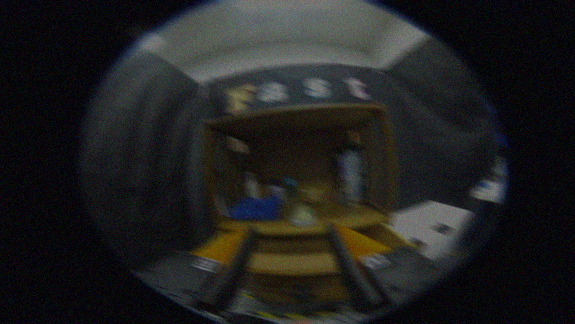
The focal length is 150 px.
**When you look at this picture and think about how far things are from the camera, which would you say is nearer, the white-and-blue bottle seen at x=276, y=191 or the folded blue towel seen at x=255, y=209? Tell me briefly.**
Should be the folded blue towel.

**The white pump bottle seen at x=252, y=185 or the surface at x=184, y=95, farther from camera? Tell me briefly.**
The farther one is the surface at x=184, y=95.

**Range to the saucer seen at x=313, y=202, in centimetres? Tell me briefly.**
About 65.8 cm.

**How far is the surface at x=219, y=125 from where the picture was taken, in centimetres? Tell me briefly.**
47.0 cm.

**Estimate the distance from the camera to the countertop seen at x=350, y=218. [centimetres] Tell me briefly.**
Maybe 43.4 cm.

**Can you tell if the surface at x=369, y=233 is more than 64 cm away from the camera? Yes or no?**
No.

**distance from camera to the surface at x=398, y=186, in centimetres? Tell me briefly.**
The camera is 110.2 cm from the surface at x=398, y=186.

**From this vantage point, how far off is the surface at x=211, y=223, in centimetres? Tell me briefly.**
Its depth is about 106.9 cm.

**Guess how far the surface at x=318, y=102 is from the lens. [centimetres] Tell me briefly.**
Somewhere near 123.5 cm.

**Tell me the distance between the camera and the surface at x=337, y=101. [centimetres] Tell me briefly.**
122.9 cm, roughly.

